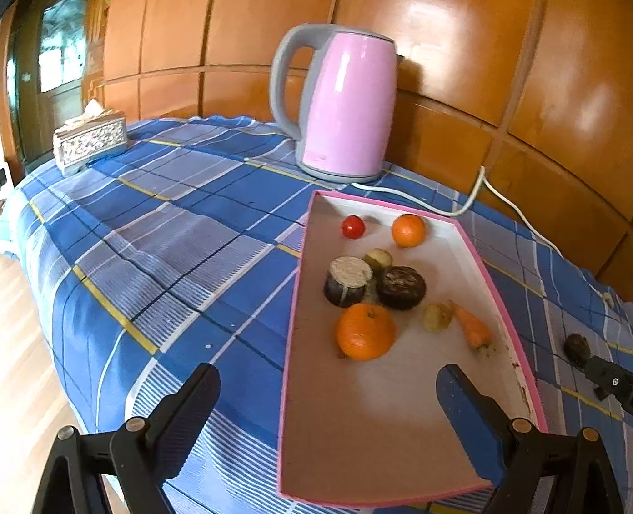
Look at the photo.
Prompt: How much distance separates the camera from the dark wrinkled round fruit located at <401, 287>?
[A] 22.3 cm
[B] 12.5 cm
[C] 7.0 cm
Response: [A] 22.3 cm

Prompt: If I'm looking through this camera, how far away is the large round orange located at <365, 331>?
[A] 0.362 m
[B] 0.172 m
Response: [B] 0.172 m

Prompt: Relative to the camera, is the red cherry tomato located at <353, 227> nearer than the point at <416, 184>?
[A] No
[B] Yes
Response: [B] Yes

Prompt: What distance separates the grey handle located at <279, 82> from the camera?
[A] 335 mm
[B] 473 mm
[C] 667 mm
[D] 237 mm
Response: [A] 335 mm

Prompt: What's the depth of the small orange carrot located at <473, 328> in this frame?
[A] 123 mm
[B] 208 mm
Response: [B] 208 mm

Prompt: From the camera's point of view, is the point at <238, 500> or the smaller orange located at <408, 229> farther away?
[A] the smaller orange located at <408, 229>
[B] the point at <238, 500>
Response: [A] the smaller orange located at <408, 229>

